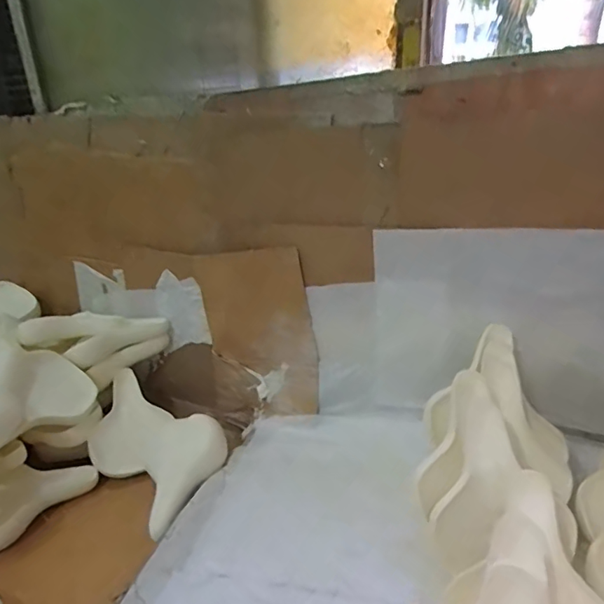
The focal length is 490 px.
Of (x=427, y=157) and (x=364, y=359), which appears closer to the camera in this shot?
(x=427, y=157)

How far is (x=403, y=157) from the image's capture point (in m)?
0.898

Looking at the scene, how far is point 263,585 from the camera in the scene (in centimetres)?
74.9

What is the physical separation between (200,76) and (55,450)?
0.892 metres

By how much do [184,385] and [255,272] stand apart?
20.37 inches

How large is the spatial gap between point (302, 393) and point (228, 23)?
843 millimetres

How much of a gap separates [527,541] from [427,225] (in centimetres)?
54.6

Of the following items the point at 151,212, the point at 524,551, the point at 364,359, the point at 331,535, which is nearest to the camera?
the point at 524,551

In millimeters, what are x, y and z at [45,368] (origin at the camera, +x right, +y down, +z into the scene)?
(-584, 152, 1112)

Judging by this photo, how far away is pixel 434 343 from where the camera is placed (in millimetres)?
987

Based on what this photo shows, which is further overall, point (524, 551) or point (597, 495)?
point (597, 495)

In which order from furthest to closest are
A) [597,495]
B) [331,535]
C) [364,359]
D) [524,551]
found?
[364,359]
[331,535]
[597,495]
[524,551]

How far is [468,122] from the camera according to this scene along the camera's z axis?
83.8 cm

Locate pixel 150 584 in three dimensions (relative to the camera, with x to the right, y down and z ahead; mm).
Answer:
(-243, 452, 783)

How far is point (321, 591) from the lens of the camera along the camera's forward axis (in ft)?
2.364

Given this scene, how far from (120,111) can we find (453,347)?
975mm

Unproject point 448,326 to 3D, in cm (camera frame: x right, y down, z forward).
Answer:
(28.9, 4.9, 96.8)

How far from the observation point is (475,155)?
85.4 centimetres

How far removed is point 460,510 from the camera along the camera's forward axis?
0.690 meters

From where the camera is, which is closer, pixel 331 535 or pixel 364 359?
pixel 331 535

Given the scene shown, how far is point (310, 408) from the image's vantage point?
1101 mm

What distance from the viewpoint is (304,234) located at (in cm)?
100.1

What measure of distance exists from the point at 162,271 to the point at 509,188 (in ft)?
2.691
